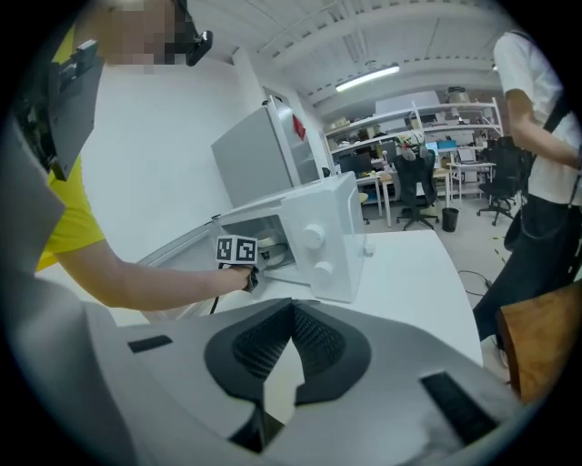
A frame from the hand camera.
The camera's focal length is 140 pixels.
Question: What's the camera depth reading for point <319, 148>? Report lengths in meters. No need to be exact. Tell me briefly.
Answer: Maybe 2.6 metres.

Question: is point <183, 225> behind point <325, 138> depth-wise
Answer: no

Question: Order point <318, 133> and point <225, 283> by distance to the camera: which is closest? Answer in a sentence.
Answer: That would be point <225, 283>.

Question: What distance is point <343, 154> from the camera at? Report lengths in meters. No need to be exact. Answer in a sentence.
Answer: I'd say 3.1 metres.

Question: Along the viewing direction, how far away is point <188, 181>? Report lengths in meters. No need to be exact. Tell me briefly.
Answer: 0.8 metres.

